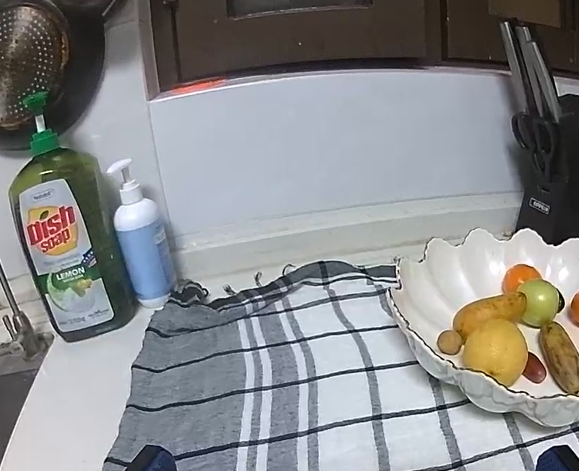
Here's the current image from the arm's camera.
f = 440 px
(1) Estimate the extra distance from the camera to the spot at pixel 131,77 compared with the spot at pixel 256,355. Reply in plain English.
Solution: Around 8.2 cm deeper.
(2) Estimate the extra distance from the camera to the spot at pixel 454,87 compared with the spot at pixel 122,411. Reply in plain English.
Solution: Around 18.4 cm deeper.
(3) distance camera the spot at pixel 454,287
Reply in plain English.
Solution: Estimated at 44.6 cm.
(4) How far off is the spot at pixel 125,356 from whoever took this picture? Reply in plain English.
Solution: 45.2 cm or so.
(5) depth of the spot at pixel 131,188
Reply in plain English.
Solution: Maybe 49.7 cm.
